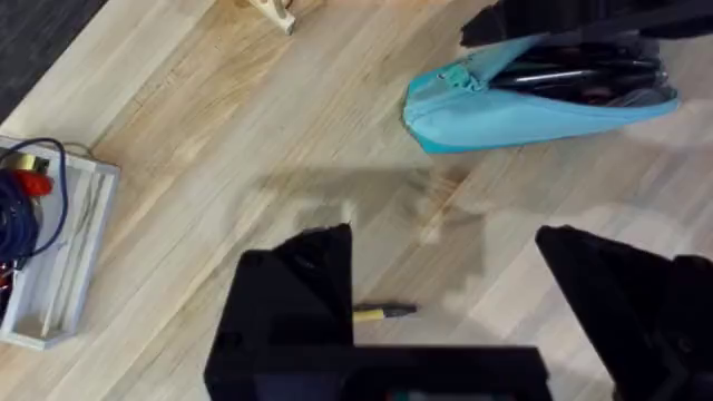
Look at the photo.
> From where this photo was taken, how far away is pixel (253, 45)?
It's 0.423 meters away.
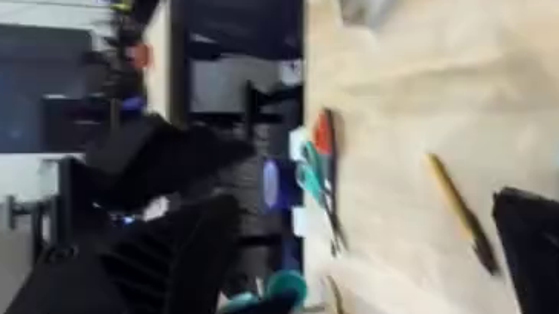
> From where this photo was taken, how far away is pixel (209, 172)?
It's 0.362 meters away.
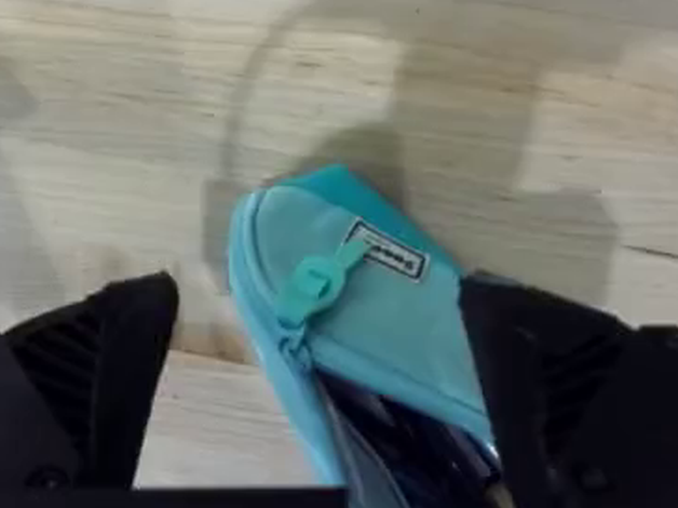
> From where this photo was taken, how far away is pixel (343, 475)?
It's 0.237 meters away.
